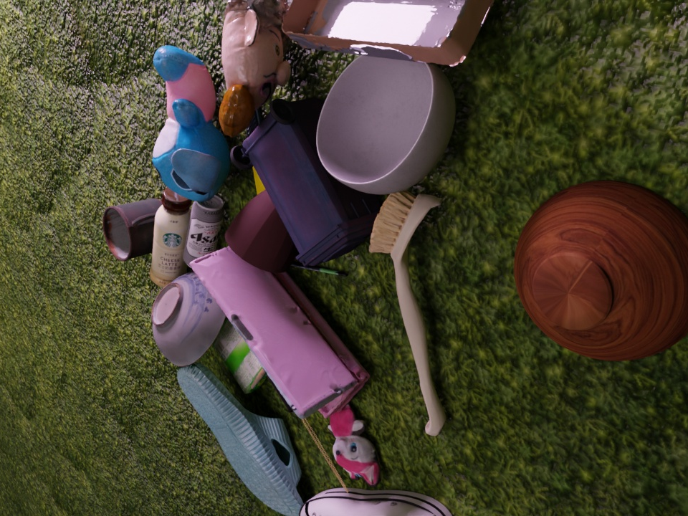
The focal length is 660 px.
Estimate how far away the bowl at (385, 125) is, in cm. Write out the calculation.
Edge pixels: (317, 124), (454, 124)
True size parallel to the image plane ≈ 12.5 cm
Apparent size = 454 - 317 = 137 px
Distance = focal length × true size / apparent size = 660 × 12.5 / 137 = 60.2 cm
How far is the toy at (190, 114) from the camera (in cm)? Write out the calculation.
Edge pixels: (193, 55), (190, 200)
True size parallel to the image plane ≈ 18.6 cm
Apparent size = √((193 - 190)² + (200 - 55)²) = 145 px
Distance = focal length × true size / apparent size = 660 × 18.6 / 145 = 84.7 cm
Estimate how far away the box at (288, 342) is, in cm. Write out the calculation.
Edge pixels: (216, 250), (332, 400)
True size parallel to the image plane ≈ 22.6 cm
Apparent size = √((332 - 216)² + (400 - 250)²) = 190 px
Distance = focal length × true size / apparent size = 660 × 22.6 / 190 = 78.5 cm
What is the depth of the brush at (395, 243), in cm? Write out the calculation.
Edge pixels: (419, 195), (425, 433)
True size parallel to the image plane ≈ 24.1 cm
Apparent size = √((425 - 419)² + (433 - 195)²) = 238 px
Distance = focal length × true size / apparent size = 660 × 24.1 / 238 = 66.8 cm
